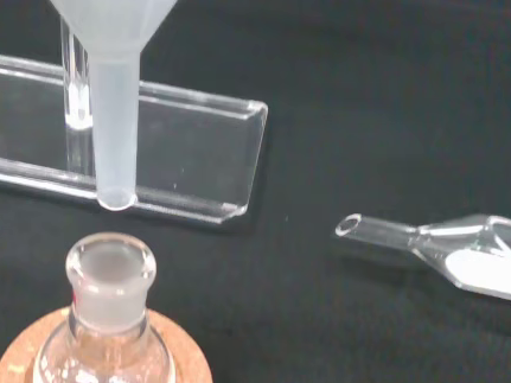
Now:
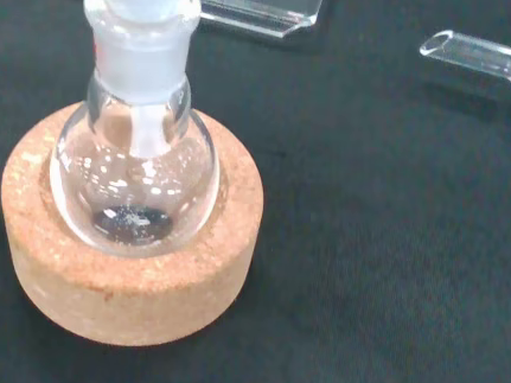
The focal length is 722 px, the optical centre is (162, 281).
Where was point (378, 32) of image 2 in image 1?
[300, 213]
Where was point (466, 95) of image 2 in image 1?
[378, 265]
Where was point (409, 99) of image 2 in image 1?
[330, 272]
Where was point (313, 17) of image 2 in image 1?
[245, 206]
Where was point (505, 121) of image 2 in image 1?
[412, 287]
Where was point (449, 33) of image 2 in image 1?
[358, 217]
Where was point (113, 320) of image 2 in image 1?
out of view
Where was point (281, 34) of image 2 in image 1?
[219, 221]
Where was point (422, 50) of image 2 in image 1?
[338, 231]
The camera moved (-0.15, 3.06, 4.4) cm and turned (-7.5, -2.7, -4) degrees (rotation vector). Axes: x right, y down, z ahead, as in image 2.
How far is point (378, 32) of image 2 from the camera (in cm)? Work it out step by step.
Same point in image 1: (300, 213)
Lens distortion: small
Corrected for the turn = (300, 213) rotated by (7.5, 2.7, 4) degrees = (347, 126)
Parallax in y = 126 − 32 = 94 px
Pixels from centre = 126 − 281 = -155 px
Depth = (focal length × move down − pixels from centre × move ahead) / parallax = (722 × 3.06 − (-155) × 4.4) / 94 = (2209.32 − (-682)) / 94 = 2891.32 / 94 = 30.8 cm
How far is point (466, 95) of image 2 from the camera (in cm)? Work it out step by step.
Same point in image 1: (378, 265)
Lens distortion: small
Corrected for the turn = (378, 265) rotated by (7.5, 2.7, 4) degrees = (422, 186)
Parallax in y = 186 − 95 = 91 px
Pixels from centre = 186 − 281 = -95 px
Depth = (focal length × move down − pixels from centre × move ahead) / parallax = (722 × 3.06 − (-95) × 4.4) / 91 = (2209.32 − (-418)) / 91 = 2627.32 / 91 = 28.9 cm
